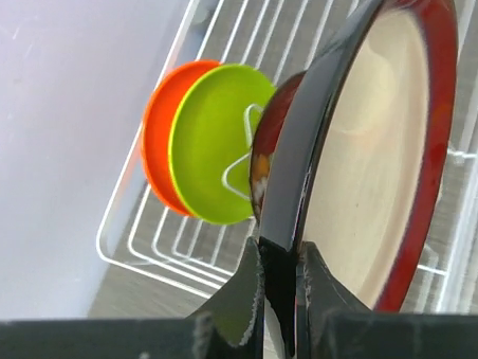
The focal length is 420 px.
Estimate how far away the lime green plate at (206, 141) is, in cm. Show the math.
Physical span ≈ 13.9 cm
Edge pixels: (202, 219), (231, 64)
Span in pixels = √((231 - 202)² + (219 - 64)²) = 158 px
Distance from the camera = focal length × physical span / span in pixels = 420 × 13.9 / 158 = 36.9 cm
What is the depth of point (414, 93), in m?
0.23
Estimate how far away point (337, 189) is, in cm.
19.0
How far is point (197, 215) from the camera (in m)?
0.37
